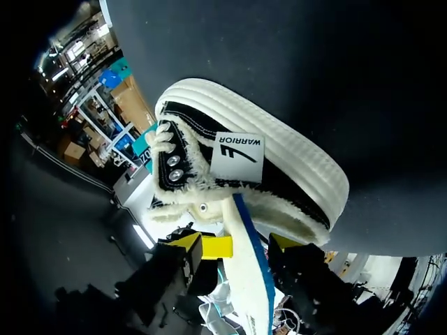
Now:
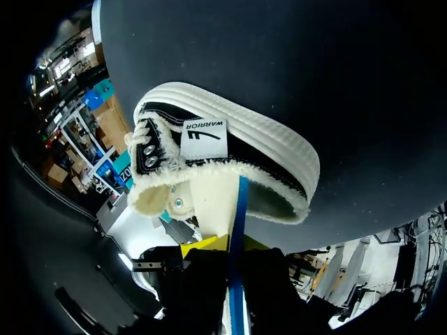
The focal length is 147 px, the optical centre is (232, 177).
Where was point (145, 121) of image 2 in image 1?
[168, 124]
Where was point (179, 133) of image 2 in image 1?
[209, 147]
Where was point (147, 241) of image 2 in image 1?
hidden
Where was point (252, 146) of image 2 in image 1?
[289, 177]
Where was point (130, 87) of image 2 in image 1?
[148, 73]
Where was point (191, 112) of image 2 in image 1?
[220, 122]
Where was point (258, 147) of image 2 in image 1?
[295, 180]
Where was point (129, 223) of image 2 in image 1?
[146, 196]
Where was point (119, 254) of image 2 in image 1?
[134, 225]
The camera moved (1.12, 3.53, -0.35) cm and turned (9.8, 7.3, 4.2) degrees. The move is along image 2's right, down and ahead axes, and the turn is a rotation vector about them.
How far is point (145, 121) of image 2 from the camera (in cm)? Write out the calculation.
In image 1: (168, 124)
Lens distortion: too large to triangulate
Depth by eye ≈ 13.6 cm
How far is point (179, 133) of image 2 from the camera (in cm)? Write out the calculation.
In image 1: (209, 147)
Lens distortion: small
Without the rotation = (209, 147) rotated by (-9.8, -7.3, -4.2) degrees = (189, 175)
Disparity in y = 175 - 133 = 42 px
Pixels from centre = 175 - 177 = -2 px
Depth = (focal length * move down - pixels from centre * move ahead) / disparity = (147 * 3.53 - (-2) * (-0.35)) / 42 = (518.91 - 0.7) / 42 = 518.21 / 42 = 12.3 cm
